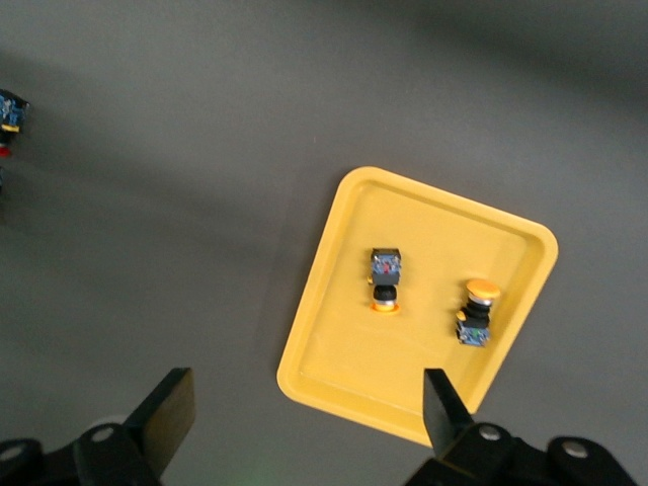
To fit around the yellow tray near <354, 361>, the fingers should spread 26.5 cm.
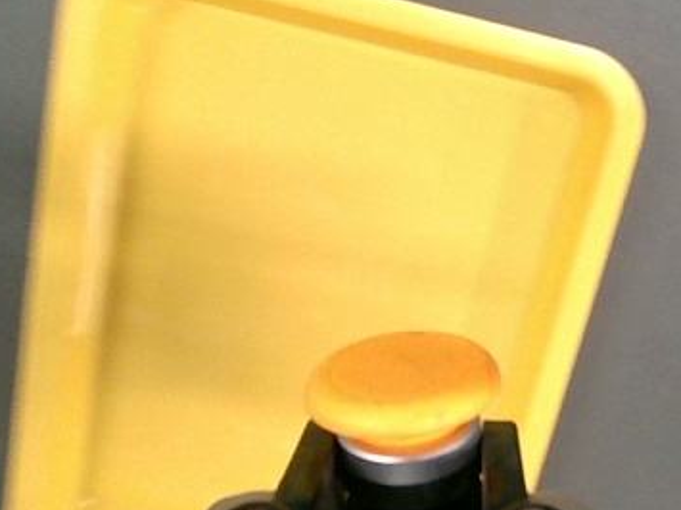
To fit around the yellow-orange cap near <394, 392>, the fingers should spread 3.8 cm.
